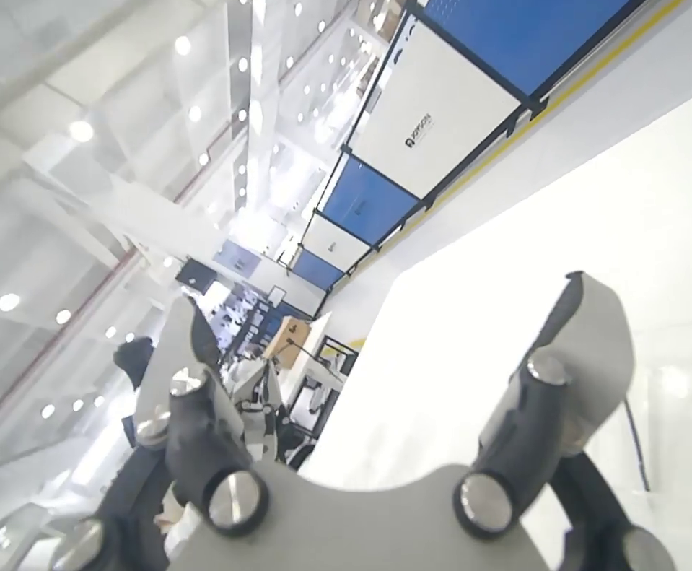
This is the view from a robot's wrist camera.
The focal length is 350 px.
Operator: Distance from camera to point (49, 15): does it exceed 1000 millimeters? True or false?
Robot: True
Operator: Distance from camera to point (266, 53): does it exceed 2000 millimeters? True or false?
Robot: True
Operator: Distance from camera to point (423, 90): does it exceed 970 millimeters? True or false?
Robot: True
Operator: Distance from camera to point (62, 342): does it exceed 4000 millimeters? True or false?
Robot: True
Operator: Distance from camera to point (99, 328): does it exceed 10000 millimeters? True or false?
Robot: False
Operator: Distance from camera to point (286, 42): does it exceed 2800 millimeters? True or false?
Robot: True
